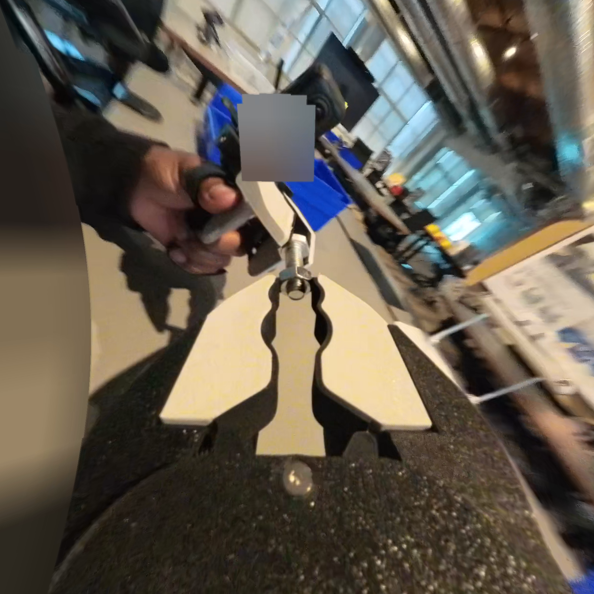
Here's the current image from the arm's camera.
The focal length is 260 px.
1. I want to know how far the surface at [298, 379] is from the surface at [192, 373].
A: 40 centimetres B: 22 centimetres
B
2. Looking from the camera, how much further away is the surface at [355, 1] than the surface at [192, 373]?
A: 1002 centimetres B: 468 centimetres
B
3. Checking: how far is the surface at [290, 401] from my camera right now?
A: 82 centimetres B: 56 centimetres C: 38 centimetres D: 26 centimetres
D
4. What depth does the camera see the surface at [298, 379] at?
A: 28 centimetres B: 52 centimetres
A
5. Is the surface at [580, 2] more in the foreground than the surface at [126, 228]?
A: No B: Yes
A
